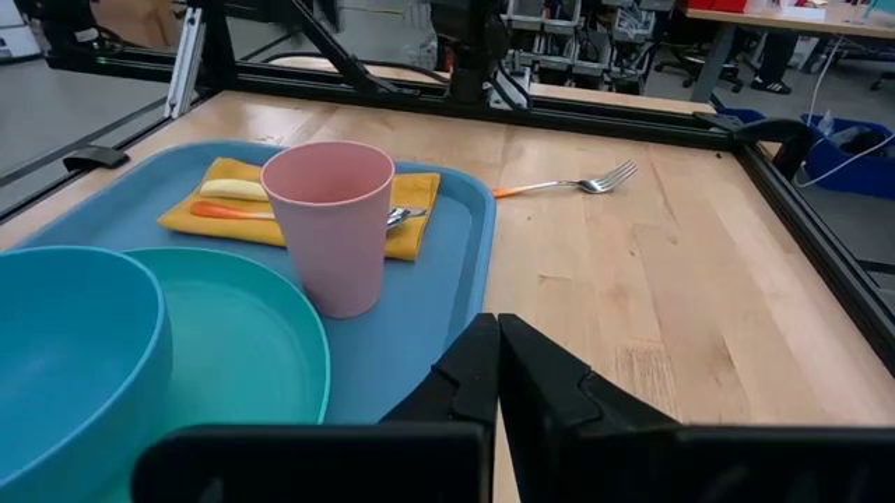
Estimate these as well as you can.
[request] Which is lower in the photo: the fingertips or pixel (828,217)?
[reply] The fingertips
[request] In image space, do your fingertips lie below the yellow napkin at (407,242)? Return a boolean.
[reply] True
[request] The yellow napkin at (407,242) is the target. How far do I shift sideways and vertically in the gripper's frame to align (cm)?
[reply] left: 4.7 / down: 7.0
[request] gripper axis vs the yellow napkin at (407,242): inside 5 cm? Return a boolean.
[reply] False
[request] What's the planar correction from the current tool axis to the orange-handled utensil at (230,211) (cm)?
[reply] left: 21.0 / down: 5.1
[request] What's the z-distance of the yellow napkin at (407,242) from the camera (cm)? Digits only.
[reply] 39.0
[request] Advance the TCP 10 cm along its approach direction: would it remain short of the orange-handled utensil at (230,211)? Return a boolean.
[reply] True
